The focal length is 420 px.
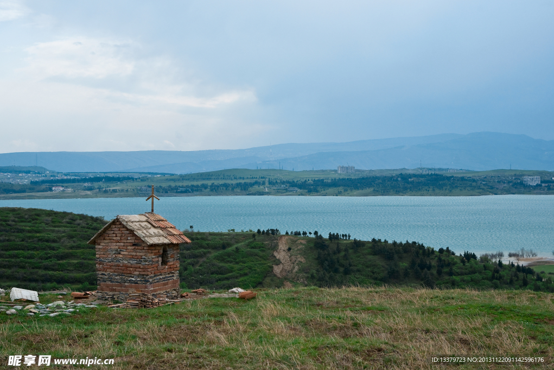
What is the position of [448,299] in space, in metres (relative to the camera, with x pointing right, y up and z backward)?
(6.99, -4.68, -17.09)

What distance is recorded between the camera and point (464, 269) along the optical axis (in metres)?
46.1

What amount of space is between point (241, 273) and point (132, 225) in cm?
3038

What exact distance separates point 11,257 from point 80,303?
30.9 m

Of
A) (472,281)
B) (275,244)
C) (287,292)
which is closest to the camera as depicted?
(287,292)

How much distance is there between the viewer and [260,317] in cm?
1281

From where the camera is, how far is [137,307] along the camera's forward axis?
51.4 feet

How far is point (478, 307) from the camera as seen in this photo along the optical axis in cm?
1456

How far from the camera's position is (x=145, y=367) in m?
8.15

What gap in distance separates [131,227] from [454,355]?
1217cm

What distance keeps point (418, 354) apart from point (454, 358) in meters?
0.72

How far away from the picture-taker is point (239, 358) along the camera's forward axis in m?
8.62

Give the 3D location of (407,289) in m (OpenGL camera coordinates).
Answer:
(6.76, -5.40, -21.67)

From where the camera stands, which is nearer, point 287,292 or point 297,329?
point 297,329

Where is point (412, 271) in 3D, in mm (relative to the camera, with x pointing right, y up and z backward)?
(15126, -9681, -46924)

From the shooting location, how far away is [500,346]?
9394mm

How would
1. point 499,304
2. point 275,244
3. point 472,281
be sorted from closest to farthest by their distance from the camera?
1. point 499,304
2. point 472,281
3. point 275,244

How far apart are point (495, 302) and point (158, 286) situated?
1281 centimetres

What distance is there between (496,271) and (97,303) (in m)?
40.8

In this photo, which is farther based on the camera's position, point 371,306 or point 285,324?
point 371,306

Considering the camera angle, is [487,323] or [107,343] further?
[487,323]

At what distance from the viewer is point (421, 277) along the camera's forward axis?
45.8 meters

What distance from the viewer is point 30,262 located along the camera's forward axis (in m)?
39.6
